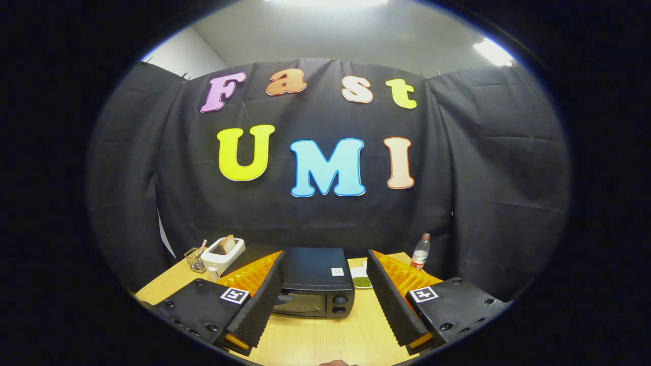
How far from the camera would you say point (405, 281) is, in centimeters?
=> 8.0 centimeters
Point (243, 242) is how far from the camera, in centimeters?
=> 51.8 centimeters
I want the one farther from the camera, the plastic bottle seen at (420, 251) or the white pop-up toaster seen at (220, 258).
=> The plastic bottle
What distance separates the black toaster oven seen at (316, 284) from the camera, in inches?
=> 11.8 inches
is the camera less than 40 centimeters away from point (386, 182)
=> No
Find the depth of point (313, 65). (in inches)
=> 28.4 inches
